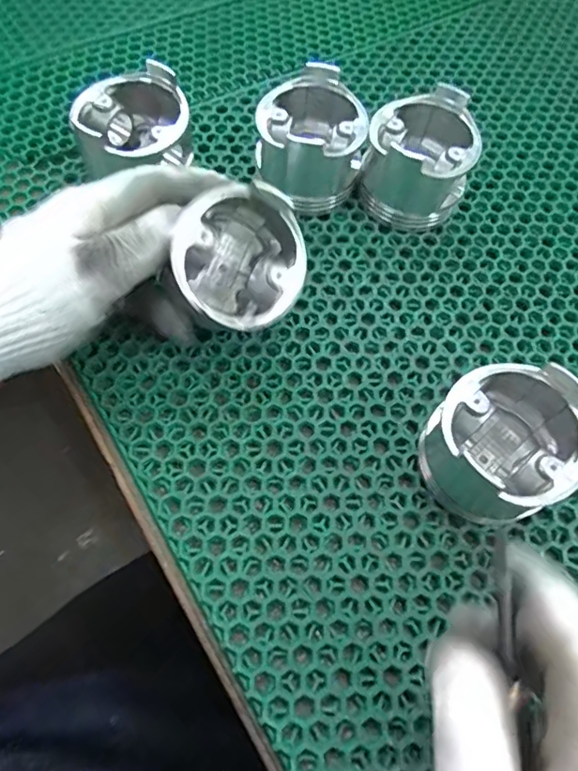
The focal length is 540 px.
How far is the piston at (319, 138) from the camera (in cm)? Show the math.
Edge pixels: (311, 62), (311, 215)
True span ≈ 10.0 cm
Apparent span = 215 − 62 = 153 px
Distance from the camera = focal length × true span / apparent span = 540 × 10.0 / 153 = 35.3 cm
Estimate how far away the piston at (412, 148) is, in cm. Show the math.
Edge pixels: (421, 94), (421, 232)
True span ≈ 9.0 cm
Apparent span = 232 − 94 = 138 px
Distance from the camera = focal length × true span / apparent span = 540 × 9.0 / 138 = 35.2 cm
